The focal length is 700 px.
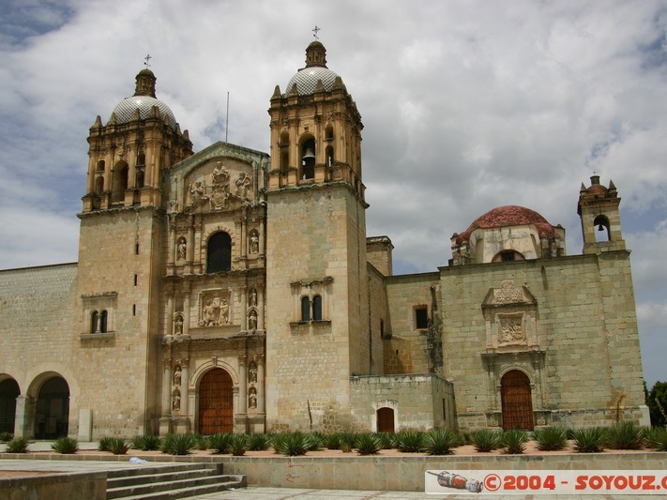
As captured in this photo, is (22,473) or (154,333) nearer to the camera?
(22,473)

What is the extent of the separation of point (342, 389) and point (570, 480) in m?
11.8

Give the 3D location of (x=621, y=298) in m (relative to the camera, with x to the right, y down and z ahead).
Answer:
(11.33, 1.92, 27.45)

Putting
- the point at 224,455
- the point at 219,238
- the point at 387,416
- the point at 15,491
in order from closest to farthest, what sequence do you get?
the point at 15,491, the point at 224,455, the point at 387,416, the point at 219,238

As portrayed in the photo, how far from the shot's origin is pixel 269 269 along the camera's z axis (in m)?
27.6

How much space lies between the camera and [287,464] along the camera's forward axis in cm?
1708

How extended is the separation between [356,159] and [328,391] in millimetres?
10399

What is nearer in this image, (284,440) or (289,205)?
(284,440)

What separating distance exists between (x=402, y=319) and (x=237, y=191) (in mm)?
9192

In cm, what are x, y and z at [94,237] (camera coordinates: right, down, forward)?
(-1048, -53, 3066)

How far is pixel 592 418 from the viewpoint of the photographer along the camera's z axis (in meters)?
26.6

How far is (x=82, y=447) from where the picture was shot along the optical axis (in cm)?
2388

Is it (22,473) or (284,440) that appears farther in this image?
(284,440)

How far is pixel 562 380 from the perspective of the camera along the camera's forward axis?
2735cm

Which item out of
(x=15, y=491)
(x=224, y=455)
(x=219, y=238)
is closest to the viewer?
(x=15, y=491)

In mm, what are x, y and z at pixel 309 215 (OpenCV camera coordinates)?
(-966, -1376, 27692)

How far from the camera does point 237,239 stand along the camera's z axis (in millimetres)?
29191

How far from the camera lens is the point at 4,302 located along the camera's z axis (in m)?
32.0

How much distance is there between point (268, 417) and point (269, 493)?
10.7 metres

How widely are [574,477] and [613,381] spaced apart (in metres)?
13.3

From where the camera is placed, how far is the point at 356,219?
28699mm

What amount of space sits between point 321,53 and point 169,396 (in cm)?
1624

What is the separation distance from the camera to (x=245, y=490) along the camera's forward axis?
16.6m
